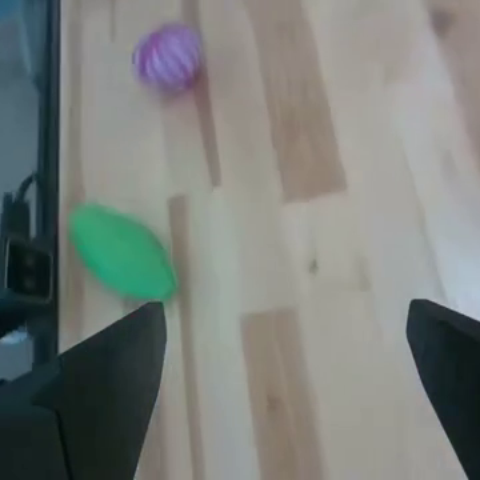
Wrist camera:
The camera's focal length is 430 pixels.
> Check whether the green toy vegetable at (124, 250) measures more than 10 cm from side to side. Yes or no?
No
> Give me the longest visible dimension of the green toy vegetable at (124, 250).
~9.2 cm
